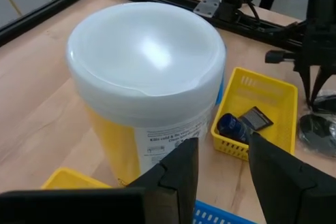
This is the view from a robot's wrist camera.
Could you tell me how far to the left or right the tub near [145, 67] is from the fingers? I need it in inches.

Left: 1.7 inches.

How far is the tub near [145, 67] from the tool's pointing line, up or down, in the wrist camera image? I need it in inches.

Up: 1.2 inches.

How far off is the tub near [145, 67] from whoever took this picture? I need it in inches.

5.1 inches.

